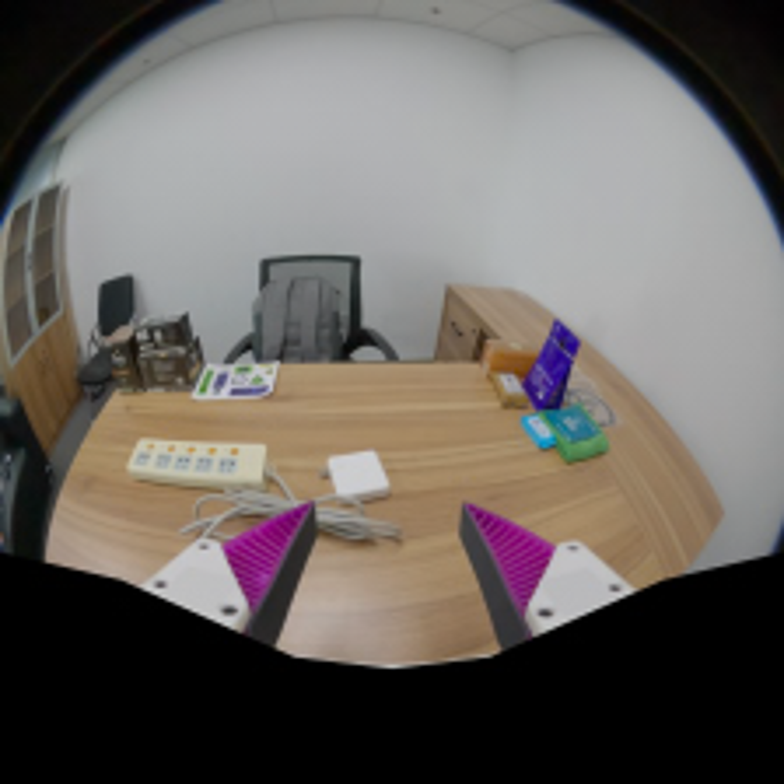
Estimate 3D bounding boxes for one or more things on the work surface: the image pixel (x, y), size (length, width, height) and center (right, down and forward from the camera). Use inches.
- white square box: [358, 474], [3.2, 3.1, 1.0], [-2.0, 5.1, 17.6] in

